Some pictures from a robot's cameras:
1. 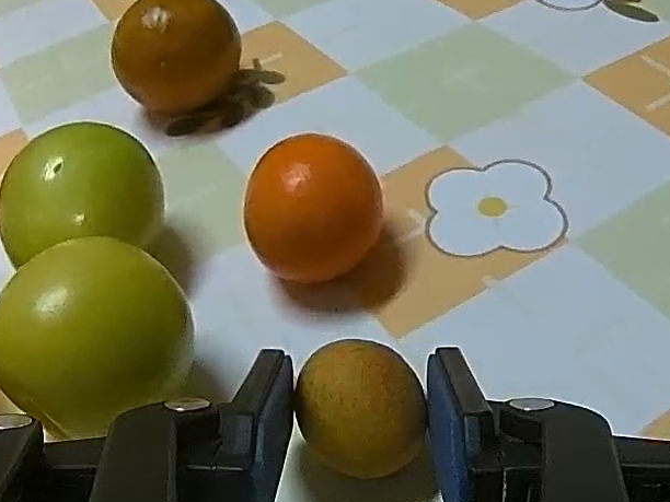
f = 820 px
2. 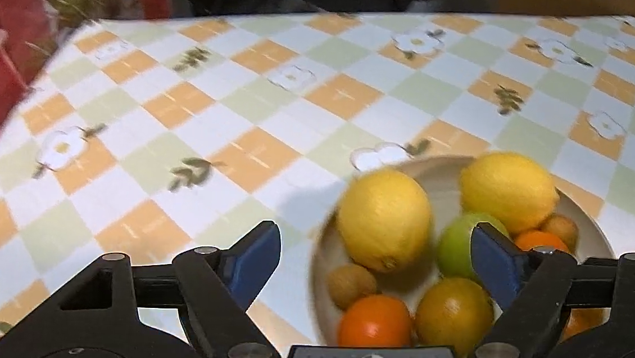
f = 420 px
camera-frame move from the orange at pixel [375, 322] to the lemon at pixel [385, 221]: 0.01 m right, 0.05 m up and 0.03 m forward
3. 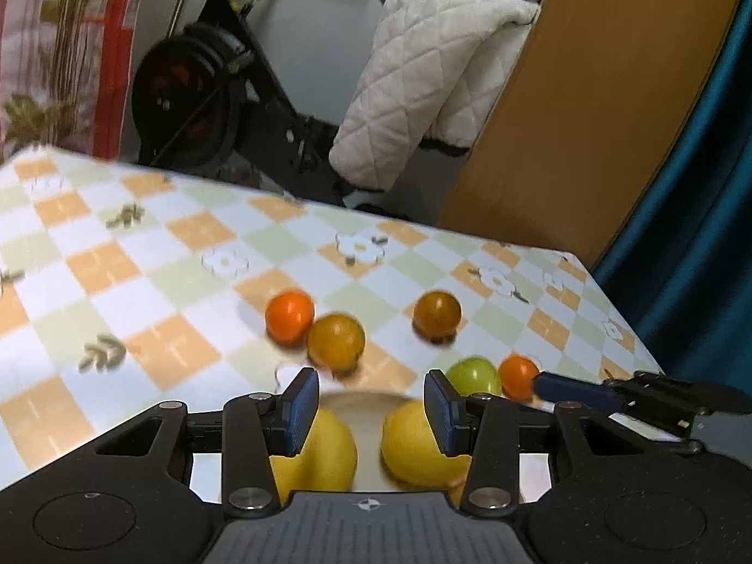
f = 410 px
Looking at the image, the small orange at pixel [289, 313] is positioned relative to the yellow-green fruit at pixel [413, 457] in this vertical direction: up.
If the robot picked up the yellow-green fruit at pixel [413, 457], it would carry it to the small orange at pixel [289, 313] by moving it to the left in the frame.
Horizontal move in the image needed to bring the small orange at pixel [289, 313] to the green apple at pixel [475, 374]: right.
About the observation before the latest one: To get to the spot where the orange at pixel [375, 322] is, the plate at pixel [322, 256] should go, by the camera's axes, 0.03 m right, 0.02 m down and 0.05 m back.
